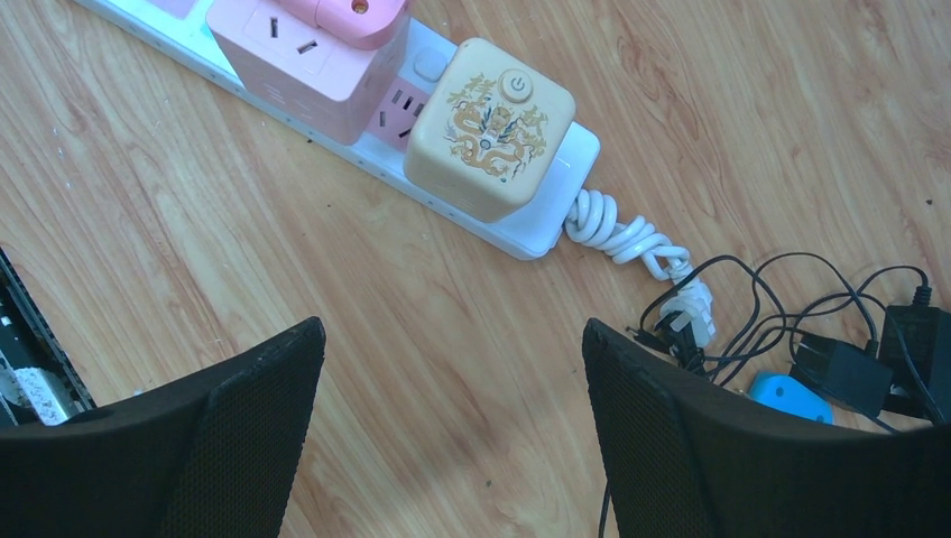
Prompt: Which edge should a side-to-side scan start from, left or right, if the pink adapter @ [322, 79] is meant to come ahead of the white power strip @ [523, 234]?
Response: left

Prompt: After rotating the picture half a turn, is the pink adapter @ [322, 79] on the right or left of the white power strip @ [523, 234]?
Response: right

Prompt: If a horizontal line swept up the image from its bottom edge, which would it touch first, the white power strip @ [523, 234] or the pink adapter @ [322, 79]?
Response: the white power strip

